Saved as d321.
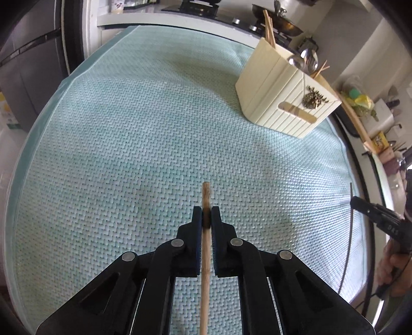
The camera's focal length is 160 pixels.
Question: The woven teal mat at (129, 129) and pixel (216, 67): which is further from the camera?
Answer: pixel (216, 67)

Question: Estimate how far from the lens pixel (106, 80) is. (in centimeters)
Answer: 20.2 cm

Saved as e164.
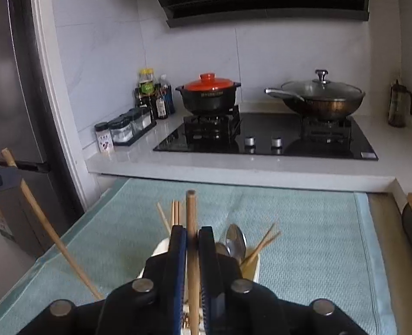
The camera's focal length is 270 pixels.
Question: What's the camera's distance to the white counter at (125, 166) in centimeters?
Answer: 87.6 cm

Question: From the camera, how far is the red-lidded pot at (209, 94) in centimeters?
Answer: 92.6 cm

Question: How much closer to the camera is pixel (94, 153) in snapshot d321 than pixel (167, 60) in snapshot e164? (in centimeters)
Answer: 109.6 cm

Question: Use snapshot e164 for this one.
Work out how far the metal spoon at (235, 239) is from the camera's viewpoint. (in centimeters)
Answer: 38.1 cm

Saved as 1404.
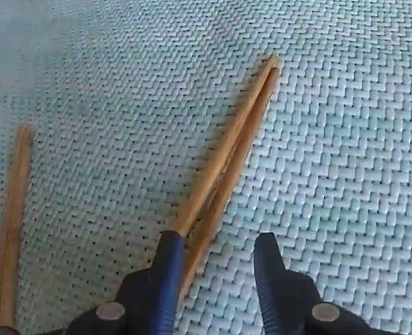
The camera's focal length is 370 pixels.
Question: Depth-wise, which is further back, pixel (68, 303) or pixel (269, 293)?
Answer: pixel (68, 303)

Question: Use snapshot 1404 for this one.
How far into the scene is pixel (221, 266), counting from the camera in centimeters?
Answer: 14.8 cm

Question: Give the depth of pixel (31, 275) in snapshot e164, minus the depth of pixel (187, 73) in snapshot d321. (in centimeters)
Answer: 22.1 cm

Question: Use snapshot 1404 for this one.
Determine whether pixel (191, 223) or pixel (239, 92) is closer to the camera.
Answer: pixel (191, 223)

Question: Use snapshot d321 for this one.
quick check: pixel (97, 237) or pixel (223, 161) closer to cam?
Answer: pixel (97, 237)

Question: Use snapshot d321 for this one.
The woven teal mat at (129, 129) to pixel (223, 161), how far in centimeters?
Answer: 13.1 cm

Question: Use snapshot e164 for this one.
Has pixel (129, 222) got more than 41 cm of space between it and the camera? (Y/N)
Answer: Y

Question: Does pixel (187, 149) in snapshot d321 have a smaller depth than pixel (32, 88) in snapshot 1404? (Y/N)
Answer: Y

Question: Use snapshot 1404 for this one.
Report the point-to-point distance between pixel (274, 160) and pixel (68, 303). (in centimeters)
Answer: 12.1 cm

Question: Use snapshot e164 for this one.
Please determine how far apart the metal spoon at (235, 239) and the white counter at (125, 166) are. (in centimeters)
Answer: 59.8 cm

